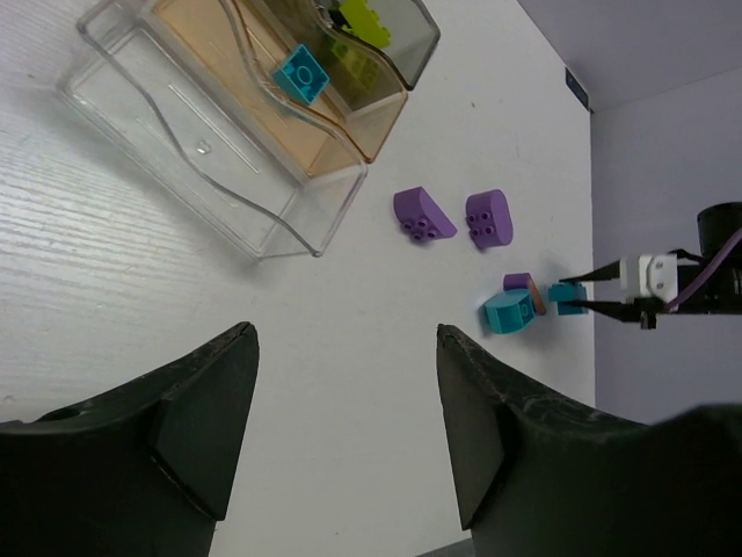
A sideways reach starts at the cyan lego seen at (x=299, y=76) and ends at the purple half-round lego seen at (x=421, y=217). Which image direction is that, right or left?

right

In the camera's view, which way would the purple half-round lego seen at (x=421, y=217) need to slide to line up with the cyan lego seen at (x=299, y=76): left or right?

left

